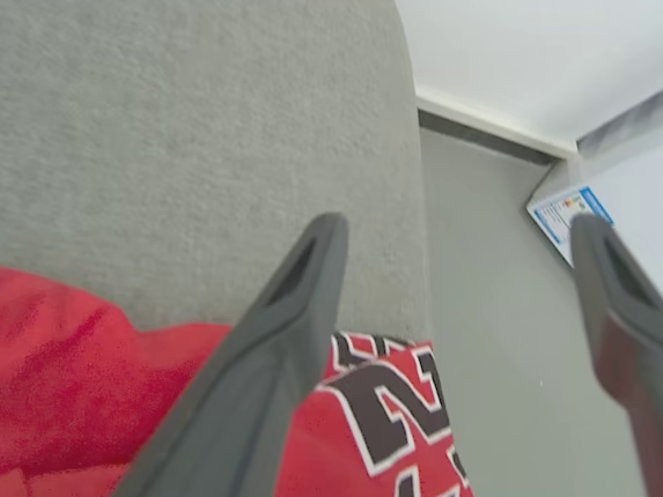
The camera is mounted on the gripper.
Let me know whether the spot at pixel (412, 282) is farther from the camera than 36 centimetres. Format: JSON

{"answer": false}

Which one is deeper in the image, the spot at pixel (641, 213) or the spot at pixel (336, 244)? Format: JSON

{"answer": "spot at pixel (641, 213)"}

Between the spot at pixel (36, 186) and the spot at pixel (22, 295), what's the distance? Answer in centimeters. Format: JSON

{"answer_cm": 6.0}

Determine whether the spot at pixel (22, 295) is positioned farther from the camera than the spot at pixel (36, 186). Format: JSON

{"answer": false}

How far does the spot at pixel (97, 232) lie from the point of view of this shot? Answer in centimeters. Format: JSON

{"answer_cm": 21.7}

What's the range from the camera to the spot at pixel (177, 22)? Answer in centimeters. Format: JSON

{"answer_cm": 26.4}

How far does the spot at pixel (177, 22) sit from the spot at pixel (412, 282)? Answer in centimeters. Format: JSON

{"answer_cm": 16.4}

